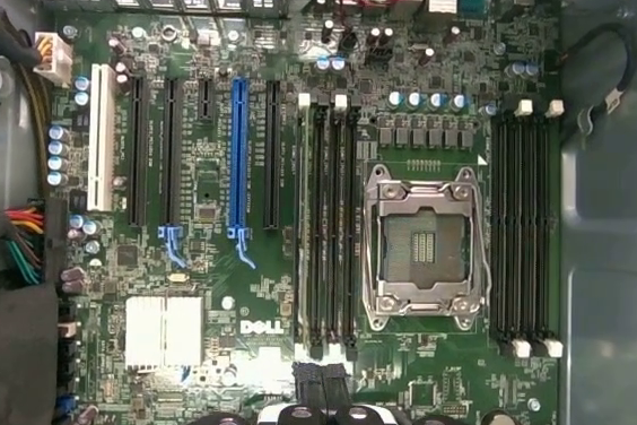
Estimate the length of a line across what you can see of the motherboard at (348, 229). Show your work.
True size ≈ 30.2 cm
Edge pixels: (69, 235), (557, 225)
Size in pixels = √((557 - 69)² + (235 - 225)²) = 488 px
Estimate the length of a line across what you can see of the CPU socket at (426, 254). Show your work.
True size ≈ 8.3 cm
Edge pixels: (426, 181), (426, 315)
Size in pixels = 315 - 181 = 134 px
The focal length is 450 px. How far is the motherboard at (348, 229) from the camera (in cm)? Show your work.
Distance from the camera = focal length · true size / size in pixels = 450 · 30.2 / 488 = 27.8 cm
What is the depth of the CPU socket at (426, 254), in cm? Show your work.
Distance from the camera = focal length · true size / size in pixels = 450 · 8.3 / 134 = 27.9 cm
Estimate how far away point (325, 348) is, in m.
0.273
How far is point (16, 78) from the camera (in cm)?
24.6
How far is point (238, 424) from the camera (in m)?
0.091
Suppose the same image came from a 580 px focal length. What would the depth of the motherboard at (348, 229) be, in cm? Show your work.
Distance from the camera = focal length · true size / size in pixels = 580 · 30.2 / 488 = 35.9 cm
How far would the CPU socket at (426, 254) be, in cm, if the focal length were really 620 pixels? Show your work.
Distance from the camera = focal length · true size / size in pixels = 620 · 8.3 / 134 = 38.4 cm
